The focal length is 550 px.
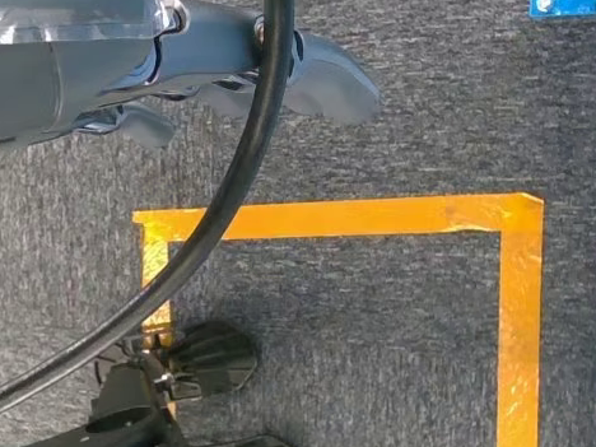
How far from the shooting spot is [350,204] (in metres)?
0.71

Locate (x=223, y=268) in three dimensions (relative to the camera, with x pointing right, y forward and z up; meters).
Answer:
(-0.103, 0.745, -0.061)

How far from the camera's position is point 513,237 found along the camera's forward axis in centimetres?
68.4

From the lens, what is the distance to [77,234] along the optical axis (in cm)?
78.2

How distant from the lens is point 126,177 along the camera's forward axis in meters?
0.76

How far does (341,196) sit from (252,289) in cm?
17.1

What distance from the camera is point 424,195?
0.70m

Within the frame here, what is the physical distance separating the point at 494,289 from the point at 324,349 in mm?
221

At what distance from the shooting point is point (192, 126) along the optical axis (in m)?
0.74

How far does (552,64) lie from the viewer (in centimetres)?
66.7

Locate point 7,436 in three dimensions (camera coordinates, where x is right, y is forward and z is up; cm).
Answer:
(-46.7, 82.4, -34.3)

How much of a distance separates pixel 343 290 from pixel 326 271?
1.27 inches

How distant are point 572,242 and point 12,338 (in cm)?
78.7

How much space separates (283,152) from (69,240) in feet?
1.13

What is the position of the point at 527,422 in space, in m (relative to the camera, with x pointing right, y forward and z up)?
(0.275, 0.693, -0.241)

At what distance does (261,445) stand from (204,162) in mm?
389

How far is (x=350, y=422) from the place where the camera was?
2.388ft

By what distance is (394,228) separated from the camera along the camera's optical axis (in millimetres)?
705
